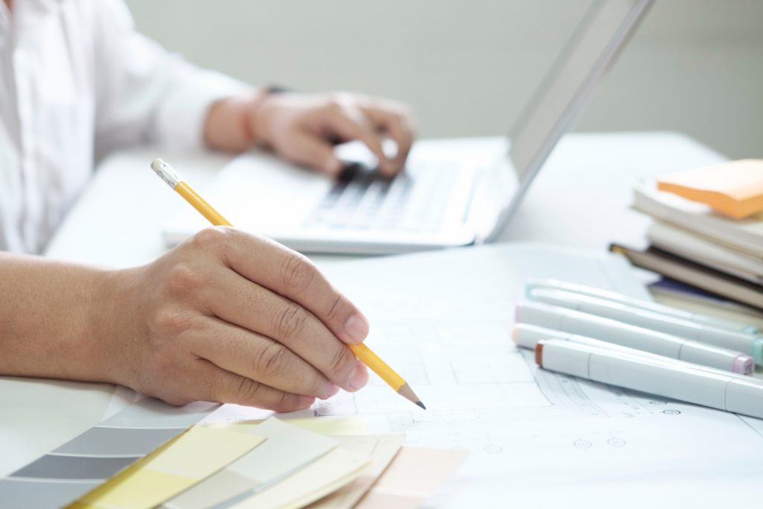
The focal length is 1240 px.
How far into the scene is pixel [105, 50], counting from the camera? 111.5 cm.
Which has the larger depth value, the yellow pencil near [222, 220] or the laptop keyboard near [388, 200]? The laptop keyboard.
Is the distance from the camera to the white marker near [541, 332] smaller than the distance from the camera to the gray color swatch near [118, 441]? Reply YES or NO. NO.
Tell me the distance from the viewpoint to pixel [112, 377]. 64.5 cm.
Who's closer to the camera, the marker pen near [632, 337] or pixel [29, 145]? The marker pen near [632, 337].
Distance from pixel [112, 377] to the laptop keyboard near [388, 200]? 34.1 cm.
